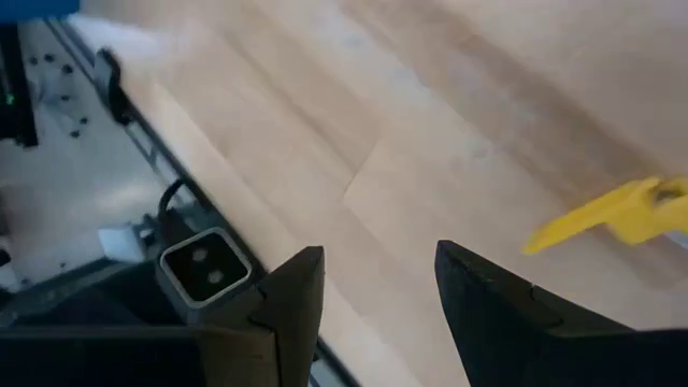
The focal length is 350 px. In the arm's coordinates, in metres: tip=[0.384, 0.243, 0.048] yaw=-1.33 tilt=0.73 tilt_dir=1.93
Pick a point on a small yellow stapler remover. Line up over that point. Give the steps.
Small yellow stapler remover: pixel (641, 210)
Where the gripper would land: (444, 208)
Gap right in the image ~ 0.057 m
Gap up in the image ~ 0.022 m
Image right, in the arm's axes = (cos(yaw), sin(yaw)) = (cos(-1.33), sin(-1.33)) = (0.238, -0.971)
Image up, in the arm's axes = (-sin(yaw), cos(yaw)) = (0.971, 0.238)
Move = gap right * image right + gap up * image up = 0.057 * (0.238, -0.971) + 0.022 * (0.971, 0.238) = (0.035, -0.050) m
New position = tip + move = (0.384, 0.243) + (0.035, -0.050) = (0.419, 0.193) m
Distance to move = sqrt(0.035**2 + (-0.050)**2) = 0.061 m
Lined up to begin with (within 0.02 m)? 0.061 >= 0.02, so no
